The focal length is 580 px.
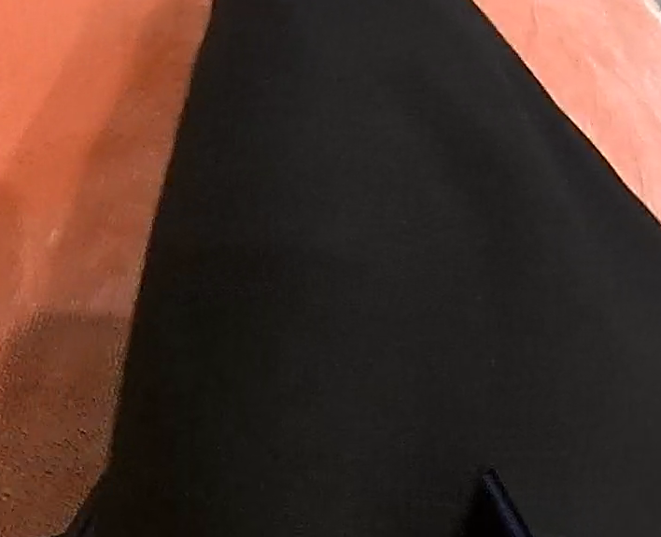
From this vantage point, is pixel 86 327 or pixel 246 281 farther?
pixel 86 327

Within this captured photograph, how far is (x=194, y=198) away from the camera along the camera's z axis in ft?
0.332

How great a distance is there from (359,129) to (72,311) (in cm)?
7.3

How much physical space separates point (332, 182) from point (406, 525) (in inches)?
2.62

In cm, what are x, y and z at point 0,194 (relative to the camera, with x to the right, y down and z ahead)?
(-7.5, -1.9, 11.7)

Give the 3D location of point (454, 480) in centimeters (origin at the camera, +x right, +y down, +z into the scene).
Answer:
(2.5, 4.2, 10.9)

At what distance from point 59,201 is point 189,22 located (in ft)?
0.274

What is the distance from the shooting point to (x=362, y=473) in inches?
3.73

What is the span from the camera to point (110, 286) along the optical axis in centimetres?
12.4

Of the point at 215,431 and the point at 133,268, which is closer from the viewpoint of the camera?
the point at 215,431

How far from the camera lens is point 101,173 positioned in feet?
0.441

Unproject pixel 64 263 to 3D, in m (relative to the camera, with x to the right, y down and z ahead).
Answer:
(-0.059, -0.002, 0.120)

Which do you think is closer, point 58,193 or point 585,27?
point 58,193

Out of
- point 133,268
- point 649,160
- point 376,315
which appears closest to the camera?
point 376,315

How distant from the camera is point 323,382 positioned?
0.315 feet

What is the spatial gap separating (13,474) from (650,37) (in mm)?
827

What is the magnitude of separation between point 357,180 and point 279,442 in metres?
0.056

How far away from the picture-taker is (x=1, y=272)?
0.361 ft

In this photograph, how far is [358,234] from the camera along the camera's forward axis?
4.45 inches

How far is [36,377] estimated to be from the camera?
0.348 ft

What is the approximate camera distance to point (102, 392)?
11.3cm

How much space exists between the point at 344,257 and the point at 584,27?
1.514 feet

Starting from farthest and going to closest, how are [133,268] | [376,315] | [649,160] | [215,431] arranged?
[649,160] > [133,268] > [376,315] > [215,431]
